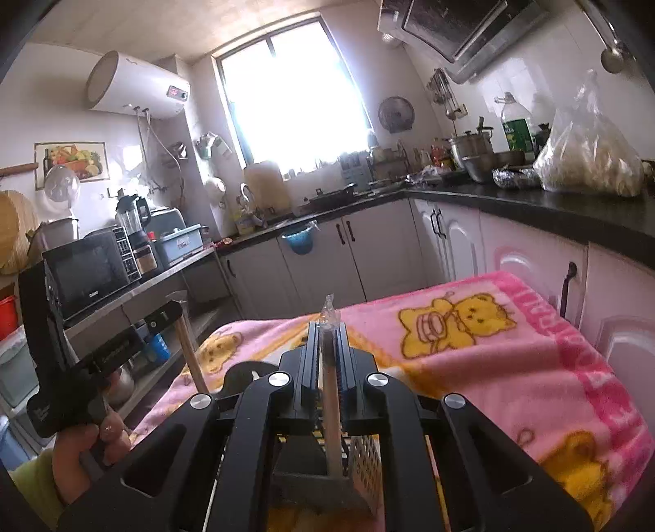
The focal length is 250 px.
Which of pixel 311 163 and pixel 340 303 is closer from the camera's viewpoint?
pixel 340 303

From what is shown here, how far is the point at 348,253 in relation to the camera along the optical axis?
1.485m

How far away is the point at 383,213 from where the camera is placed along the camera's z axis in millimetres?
1393

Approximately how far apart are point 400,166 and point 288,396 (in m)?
1.922

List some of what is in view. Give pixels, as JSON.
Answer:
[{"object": "basket", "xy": [364, 463]}]

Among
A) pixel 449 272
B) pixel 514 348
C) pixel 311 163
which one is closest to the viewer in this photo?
pixel 514 348

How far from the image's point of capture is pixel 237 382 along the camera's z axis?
0.668ft

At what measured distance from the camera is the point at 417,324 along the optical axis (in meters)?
0.435

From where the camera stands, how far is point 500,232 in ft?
1.599

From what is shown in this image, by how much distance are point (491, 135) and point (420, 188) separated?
45.6cm

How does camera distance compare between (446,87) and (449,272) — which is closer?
(449,272)

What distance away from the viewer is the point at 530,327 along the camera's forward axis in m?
0.293

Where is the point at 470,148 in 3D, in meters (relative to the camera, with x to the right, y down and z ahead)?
(0.671, -0.555, 0.922)

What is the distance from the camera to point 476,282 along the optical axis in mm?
490

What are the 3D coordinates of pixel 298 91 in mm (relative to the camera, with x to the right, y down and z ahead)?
(-229, -1540, 1773)

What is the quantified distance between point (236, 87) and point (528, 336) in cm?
263.4

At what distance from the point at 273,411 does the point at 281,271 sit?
1517 millimetres

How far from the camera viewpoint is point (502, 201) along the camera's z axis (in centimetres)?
40.0
